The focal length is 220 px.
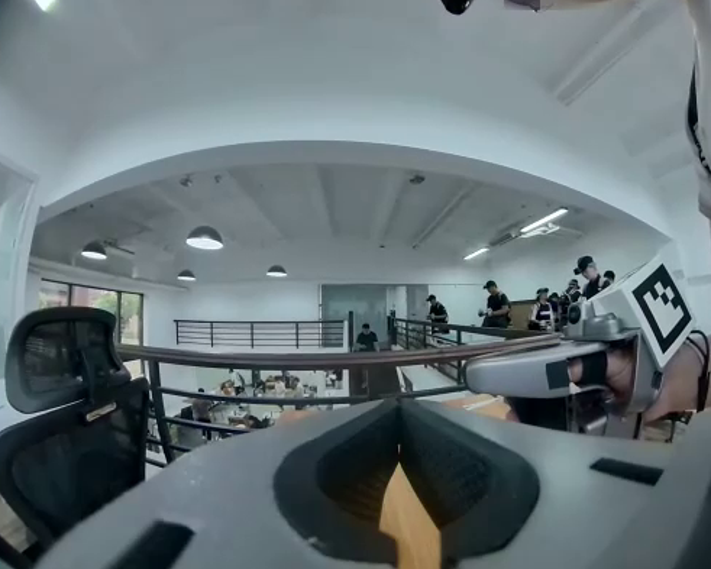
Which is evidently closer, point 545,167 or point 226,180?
point 545,167

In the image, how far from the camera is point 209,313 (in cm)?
656.6

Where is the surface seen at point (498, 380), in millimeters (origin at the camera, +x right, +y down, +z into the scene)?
(103, 71, 130)

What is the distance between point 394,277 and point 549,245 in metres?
4.565

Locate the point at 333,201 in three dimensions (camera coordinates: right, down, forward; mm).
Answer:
(-511, -1834, 4780)

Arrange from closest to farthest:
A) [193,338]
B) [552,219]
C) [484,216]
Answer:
[552,219] < [484,216] < [193,338]

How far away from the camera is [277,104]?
3.932 feet

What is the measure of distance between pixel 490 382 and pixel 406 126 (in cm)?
148.8

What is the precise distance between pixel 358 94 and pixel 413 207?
3.818 meters

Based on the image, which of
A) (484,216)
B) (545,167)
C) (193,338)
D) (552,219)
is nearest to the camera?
(545,167)

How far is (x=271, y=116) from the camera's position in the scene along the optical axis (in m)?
1.179

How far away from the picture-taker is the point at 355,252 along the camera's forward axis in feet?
21.837

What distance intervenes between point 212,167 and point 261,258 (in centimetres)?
565.3

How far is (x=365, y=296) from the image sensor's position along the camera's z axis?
669.3 centimetres

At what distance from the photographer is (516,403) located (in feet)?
0.468

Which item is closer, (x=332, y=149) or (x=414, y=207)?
(x=332, y=149)

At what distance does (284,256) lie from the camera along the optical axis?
6650 millimetres

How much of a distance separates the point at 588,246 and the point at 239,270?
9427 millimetres

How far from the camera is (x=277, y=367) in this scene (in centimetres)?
104.9

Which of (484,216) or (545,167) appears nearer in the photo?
(545,167)

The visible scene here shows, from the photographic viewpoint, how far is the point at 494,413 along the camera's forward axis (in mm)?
705

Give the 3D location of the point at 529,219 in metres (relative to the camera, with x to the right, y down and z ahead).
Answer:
(4.275, -1.722, 4.321)

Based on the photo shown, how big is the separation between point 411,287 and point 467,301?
189.5 cm
